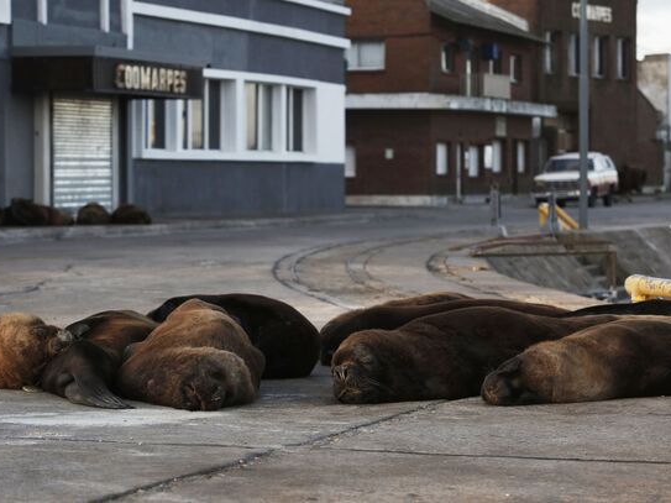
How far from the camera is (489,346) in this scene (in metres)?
9.43

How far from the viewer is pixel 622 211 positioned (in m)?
53.5

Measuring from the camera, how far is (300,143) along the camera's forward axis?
153 ft

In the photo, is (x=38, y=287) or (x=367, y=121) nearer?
(x=38, y=287)

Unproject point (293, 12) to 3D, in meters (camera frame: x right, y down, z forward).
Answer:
(-1.12, -6.37, 45.00)

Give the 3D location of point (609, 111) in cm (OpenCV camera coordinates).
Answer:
(1265, -644, 7769)

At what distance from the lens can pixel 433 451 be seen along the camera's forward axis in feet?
24.2

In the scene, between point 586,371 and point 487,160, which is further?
point 487,160

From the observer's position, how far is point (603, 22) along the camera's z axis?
7688 cm

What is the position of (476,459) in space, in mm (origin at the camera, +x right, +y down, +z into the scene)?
(599, 883, 7168)

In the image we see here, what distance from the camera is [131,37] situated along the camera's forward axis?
3775 centimetres

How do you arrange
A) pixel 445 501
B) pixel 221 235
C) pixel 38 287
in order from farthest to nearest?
pixel 221 235, pixel 38 287, pixel 445 501

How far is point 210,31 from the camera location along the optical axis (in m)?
41.0

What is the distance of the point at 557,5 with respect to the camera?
239 feet

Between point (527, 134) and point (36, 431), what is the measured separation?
6251 centimetres

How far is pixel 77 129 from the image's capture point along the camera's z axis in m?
36.3

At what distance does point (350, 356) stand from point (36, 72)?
25.8 metres

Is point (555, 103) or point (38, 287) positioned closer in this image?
point (38, 287)

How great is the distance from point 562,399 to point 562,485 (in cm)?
246

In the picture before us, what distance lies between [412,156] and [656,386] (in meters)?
51.4

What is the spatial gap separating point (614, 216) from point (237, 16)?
13.2 meters

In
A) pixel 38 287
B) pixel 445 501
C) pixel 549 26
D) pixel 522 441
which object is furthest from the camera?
pixel 549 26

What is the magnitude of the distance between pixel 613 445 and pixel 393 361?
6.22 feet
